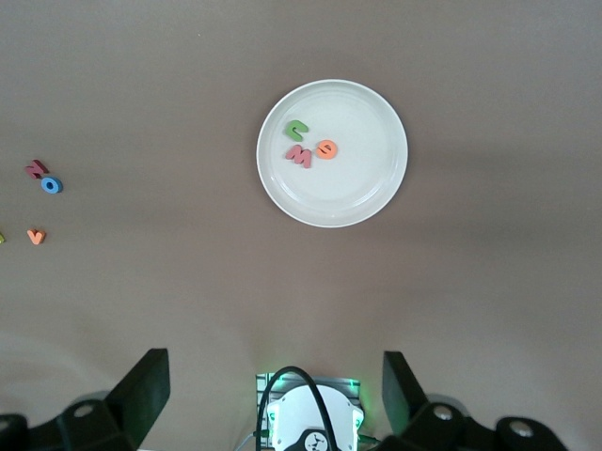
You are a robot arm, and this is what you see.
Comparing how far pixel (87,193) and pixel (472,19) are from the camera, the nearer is pixel (472,19).
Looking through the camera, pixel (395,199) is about 52.1 centimetres away.
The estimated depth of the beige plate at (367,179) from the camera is 50.8 centimetres.
